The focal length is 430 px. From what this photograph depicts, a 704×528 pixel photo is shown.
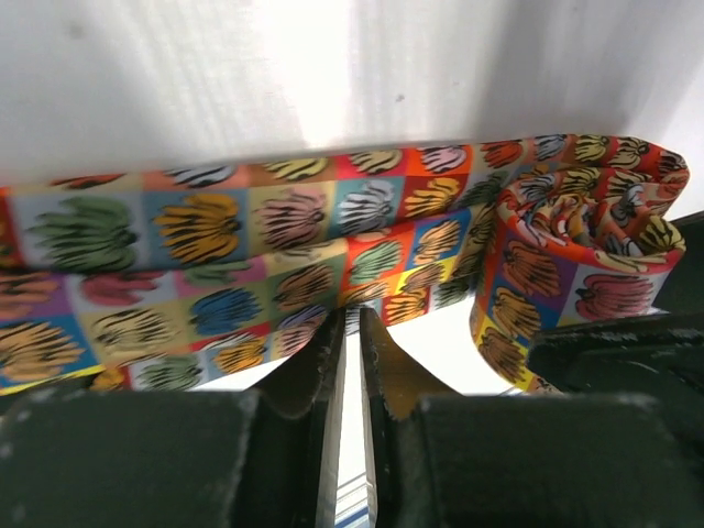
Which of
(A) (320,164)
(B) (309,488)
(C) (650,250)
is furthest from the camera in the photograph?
(C) (650,250)

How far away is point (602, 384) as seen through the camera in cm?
12.0

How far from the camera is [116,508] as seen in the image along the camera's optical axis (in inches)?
1.16

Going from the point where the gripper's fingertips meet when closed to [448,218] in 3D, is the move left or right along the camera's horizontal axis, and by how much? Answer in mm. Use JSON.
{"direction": "right", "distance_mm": 30}

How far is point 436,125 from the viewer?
12.1 cm

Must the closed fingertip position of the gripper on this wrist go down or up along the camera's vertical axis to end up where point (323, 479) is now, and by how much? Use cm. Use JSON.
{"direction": "down", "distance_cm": 2.0}

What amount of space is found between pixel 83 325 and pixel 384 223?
0.079 metres

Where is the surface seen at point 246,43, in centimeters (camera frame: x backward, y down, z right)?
(-8.6, -4.3, -2.2)

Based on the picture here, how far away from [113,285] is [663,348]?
13.3 cm

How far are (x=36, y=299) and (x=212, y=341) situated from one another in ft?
0.138

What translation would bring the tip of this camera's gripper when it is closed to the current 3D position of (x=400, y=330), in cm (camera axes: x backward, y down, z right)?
(-2.6, 1.1, 2.0)

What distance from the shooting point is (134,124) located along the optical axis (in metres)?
0.085

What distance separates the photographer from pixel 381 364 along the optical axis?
95mm

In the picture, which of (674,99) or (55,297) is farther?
(674,99)

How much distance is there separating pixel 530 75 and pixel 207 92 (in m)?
0.092

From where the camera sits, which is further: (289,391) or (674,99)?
(674,99)

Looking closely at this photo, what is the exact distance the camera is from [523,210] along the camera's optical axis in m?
0.134

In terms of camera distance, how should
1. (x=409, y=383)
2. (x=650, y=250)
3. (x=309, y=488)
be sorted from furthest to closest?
(x=650, y=250) → (x=409, y=383) → (x=309, y=488)

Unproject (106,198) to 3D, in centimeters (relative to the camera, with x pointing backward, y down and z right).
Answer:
(-8.4, -1.2, -4.9)

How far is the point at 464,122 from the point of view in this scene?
0.412 feet

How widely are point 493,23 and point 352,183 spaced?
0.054 m

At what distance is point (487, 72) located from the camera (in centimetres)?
11.8

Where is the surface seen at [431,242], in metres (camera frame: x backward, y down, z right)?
(-0.136, -0.006, 0.024)

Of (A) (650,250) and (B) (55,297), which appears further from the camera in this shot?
(A) (650,250)

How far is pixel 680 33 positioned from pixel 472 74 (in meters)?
0.087

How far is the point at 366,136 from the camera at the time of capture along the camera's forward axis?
0.113 metres

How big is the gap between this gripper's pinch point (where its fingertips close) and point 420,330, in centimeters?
4.6
